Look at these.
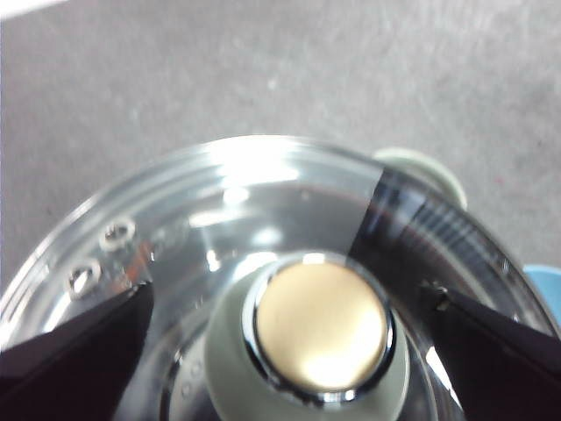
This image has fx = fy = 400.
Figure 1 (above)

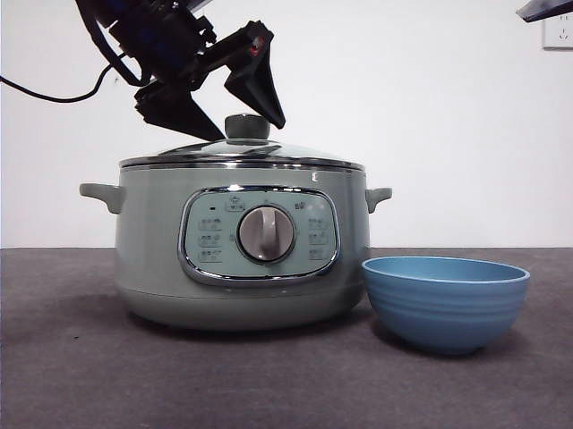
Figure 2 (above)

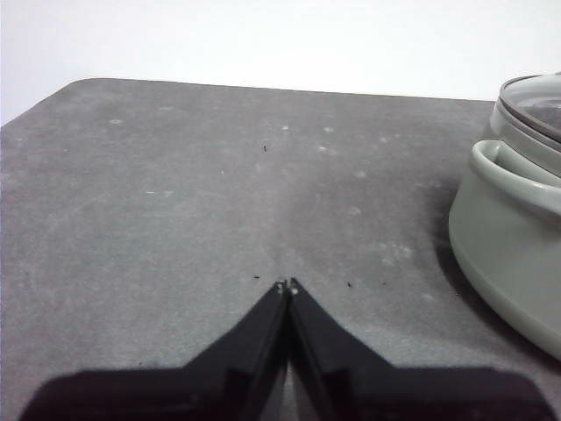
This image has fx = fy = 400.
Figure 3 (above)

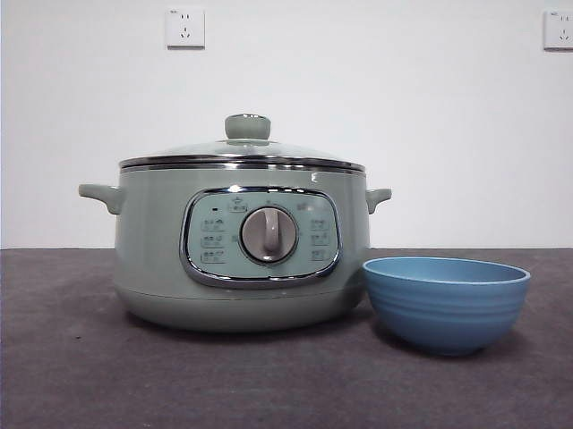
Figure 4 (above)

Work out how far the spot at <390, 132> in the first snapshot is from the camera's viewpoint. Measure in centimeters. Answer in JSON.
{"value_cm": 44}

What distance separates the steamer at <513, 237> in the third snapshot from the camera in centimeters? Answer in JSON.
{"value_cm": 24}

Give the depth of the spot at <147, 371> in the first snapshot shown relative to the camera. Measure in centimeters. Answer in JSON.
{"value_cm": 22}

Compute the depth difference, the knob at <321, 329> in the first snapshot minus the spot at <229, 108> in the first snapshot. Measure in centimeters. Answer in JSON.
{"value_cm": -32}

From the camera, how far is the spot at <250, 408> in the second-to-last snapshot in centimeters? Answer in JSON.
{"value_cm": 7}

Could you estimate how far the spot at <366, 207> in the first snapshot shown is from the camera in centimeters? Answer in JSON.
{"value_cm": 23}

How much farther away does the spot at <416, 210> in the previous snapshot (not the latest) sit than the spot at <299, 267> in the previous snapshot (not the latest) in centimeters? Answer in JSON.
{"value_cm": 9}

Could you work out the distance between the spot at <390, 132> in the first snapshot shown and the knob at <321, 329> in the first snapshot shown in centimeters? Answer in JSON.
{"value_cm": 36}

